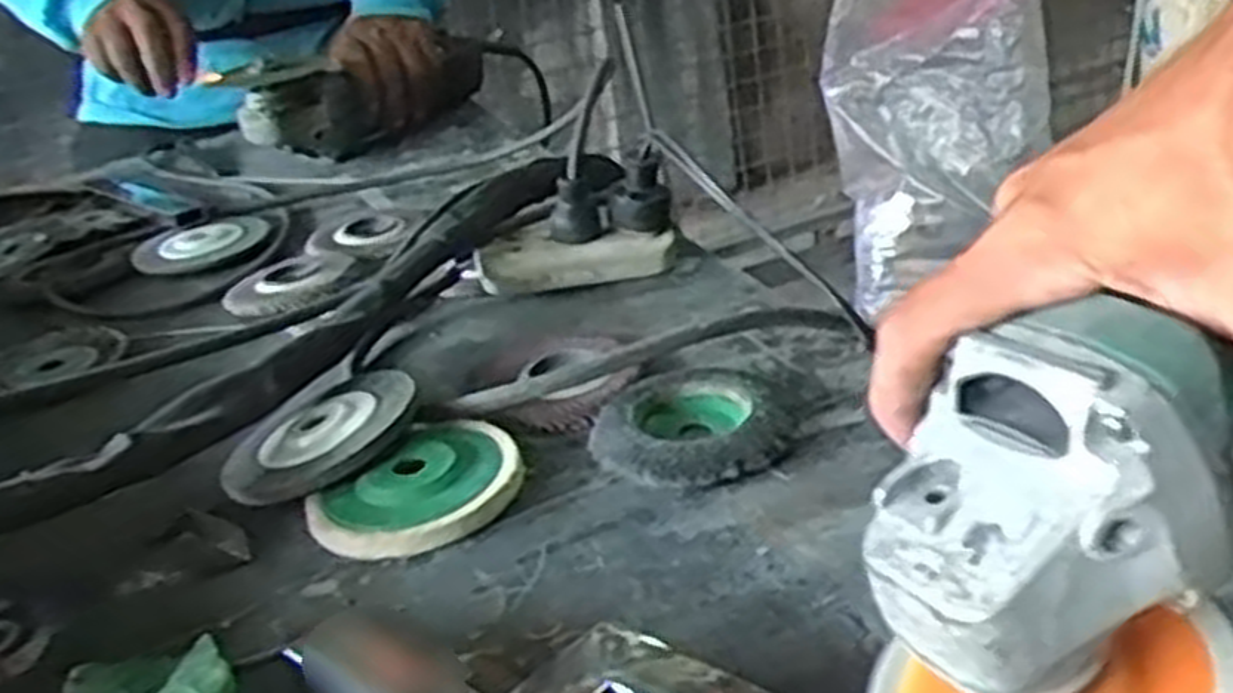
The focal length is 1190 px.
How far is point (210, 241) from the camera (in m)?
0.859
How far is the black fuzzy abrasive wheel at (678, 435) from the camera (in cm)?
54.5
